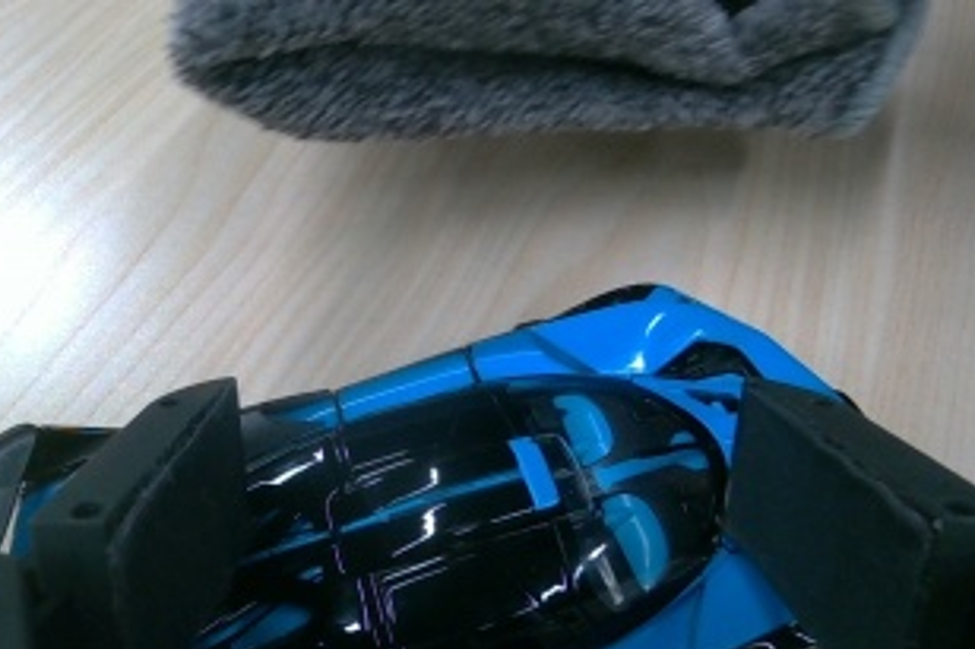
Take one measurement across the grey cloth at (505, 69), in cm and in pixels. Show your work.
True span ≈ 14.5 cm
Edge pixels: (178, 69), (897, 69)
Span in the image = 897 - 178 = 719 px
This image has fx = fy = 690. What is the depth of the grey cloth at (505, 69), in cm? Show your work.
Distance = focal length × true span / span in the image = 690 × 14.5 / 719 = 13.9 cm
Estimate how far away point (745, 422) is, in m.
0.084
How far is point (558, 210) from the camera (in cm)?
17.3
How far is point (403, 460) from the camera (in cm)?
10.1
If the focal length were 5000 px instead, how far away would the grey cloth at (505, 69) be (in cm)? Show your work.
Distance = focal length × true span / span in the image = 5000 × 14.5 / 719 = 100.8 cm
